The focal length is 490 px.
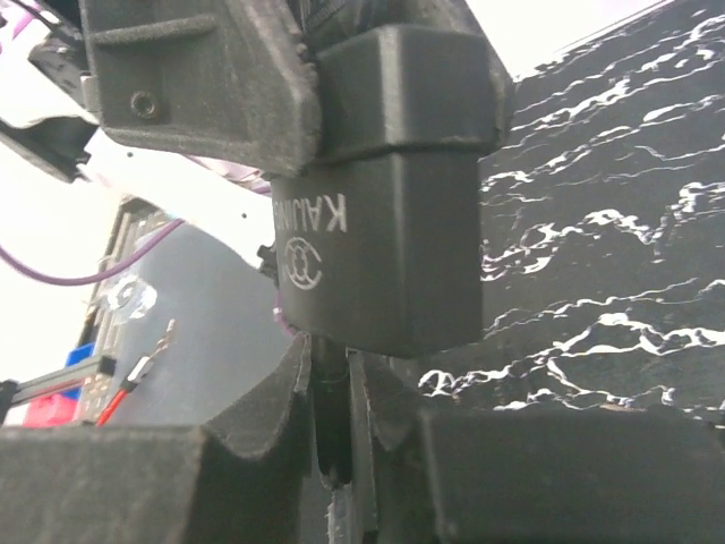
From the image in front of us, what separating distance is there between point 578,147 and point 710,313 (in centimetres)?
21.9

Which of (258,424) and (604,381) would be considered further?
(604,381)

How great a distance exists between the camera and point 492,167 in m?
0.581

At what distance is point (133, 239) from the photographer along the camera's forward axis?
1.005 metres

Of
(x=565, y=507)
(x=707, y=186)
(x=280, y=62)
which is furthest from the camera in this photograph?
(x=707, y=186)

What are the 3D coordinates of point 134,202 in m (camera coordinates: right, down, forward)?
(-0.517, -0.158, 1.088)

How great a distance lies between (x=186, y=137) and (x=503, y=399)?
15.82 inches

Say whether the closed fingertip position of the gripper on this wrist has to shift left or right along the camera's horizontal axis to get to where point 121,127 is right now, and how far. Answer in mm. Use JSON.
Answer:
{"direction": "left", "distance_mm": 45}

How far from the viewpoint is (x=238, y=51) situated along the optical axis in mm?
79

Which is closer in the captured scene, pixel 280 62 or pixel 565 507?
pixel 565 507

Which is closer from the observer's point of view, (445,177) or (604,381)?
(445,177)

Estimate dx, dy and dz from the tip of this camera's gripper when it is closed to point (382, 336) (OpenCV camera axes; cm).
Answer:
(1.8, -0.9, -7.0)

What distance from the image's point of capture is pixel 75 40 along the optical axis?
23.4 centimetres

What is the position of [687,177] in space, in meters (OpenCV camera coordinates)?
(0.293, -0.086, 0.455)

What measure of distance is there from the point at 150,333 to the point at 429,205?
2.637 ft

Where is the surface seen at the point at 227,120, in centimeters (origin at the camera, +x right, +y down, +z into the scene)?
(-2.6, -2.9, 9.2)

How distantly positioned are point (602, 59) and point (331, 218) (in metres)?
0.608

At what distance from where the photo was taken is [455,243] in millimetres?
77

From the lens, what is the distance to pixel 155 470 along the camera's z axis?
0.102 ft

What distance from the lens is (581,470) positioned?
3.2 centimetres

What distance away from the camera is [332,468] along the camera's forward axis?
112 millimetres

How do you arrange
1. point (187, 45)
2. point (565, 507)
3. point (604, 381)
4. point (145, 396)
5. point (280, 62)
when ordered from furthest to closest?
point (145, 396), point (604, 381), point (187, 45), point (280, 62), point (565, 507)

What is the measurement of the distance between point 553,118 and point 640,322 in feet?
0.866

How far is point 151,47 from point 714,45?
0.588 m

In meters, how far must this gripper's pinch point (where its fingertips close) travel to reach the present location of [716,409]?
0.353

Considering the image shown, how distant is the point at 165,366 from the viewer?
2.377 ft

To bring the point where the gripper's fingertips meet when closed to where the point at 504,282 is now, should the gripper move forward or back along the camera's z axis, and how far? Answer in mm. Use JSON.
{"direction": "forward", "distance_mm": 351}
